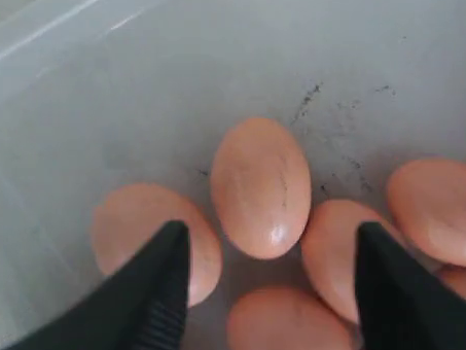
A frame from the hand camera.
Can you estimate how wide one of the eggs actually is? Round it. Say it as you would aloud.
Four centimetres.
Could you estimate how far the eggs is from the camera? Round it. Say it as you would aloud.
Twenty centimetres.
